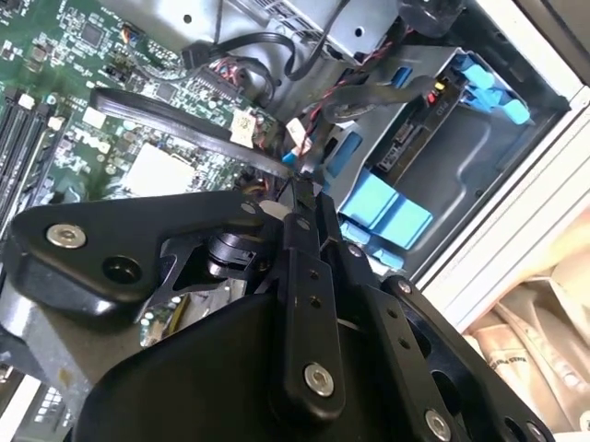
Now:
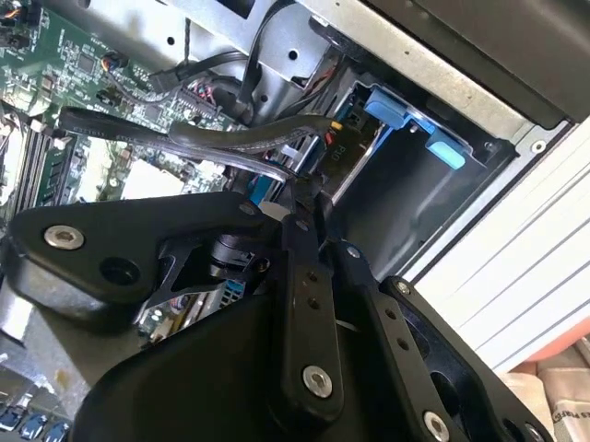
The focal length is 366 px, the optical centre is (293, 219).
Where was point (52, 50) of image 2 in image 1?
[49, 16]
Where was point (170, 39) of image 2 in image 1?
[186, 16]
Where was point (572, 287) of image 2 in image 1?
[510, 249]
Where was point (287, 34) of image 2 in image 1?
[357, 12]
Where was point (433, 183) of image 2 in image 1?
[468, 147]
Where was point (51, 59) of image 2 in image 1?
[46, 26]
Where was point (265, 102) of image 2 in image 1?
[279, 86]
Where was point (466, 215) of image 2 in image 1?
[527, 160]
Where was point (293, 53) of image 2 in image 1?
[359, 31]
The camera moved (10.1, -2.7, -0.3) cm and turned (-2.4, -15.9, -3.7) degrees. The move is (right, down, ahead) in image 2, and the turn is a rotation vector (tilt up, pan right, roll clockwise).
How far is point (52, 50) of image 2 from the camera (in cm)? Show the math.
Same point in image 1: (49, 16)
Lens distortion: small
Without the rotation = (49, 16) rotated by (2.4, 15.9, 3.7) degrees = (184, 12)
Disparity in x = 184 - 52 = 132 px
Pixels from centre = 184 - 293 = -109 px
Depth = (focal length × move right - pixels from centre × move ahead) / disparity = (366 × 10.1 - (-109) × (-0.3)) / 132 = (3696.6 - 32.7) / 132 = 3663.9 / 132 = 27.8 cm
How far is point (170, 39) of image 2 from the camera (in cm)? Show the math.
Same point in image 1: (186, 16)
Lens distortion: small
Without the rotation = (186, 16) rotated by (2.4, 15.9, 3.7) degrees = (303, 0)
Disparity in x = 303 - 170 = 133 px
Pixels from centre = 303 - 293 = 10 px
Depth = (focal length × move right - pixels from centre × move ahead) / disparity = (366 × 10.1 - 10 × (-0.3)) / 133 = (3696.6 - (-3)) / 133 = 3699.6 / 133 = 27.8 cm
